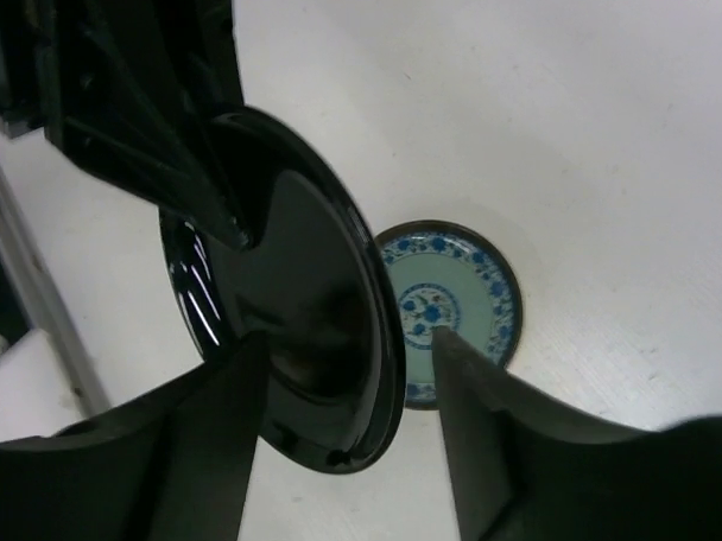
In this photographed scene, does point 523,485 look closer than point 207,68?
Yes

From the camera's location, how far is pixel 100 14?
13.4 cm

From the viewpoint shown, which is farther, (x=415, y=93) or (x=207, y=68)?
(x=415, y=93)

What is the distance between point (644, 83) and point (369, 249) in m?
0.36

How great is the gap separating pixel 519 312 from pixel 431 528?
0.18 metres

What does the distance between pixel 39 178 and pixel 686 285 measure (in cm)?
66.9

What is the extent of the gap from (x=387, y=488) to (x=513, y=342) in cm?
15.0

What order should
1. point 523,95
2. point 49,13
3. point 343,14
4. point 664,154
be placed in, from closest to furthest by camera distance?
point 49,13 → point 664,154 → point 523,95 → point 343,14

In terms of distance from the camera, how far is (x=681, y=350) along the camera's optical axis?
0.33 metres

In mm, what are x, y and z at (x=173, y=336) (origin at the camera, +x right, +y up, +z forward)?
(-180, -64, 453)

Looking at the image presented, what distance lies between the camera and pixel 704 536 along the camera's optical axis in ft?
0.11

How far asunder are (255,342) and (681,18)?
1.454ft

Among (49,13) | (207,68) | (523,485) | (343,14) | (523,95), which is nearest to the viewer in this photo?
(523,485)

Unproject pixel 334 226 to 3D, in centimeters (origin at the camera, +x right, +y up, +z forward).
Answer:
(-0.9, 1.4, 15.2)

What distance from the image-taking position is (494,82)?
416mm

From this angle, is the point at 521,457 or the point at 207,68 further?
the point at 207,68

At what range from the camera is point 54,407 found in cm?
47.1

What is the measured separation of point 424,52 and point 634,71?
0.595 ft

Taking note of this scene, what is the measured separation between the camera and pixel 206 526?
89 mm

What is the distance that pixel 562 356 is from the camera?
13.71 inches

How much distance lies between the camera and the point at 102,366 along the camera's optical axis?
18.53 inches

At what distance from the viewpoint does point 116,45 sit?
0.457ft

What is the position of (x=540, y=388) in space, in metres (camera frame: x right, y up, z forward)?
(0.135, -0.089, 0.348)
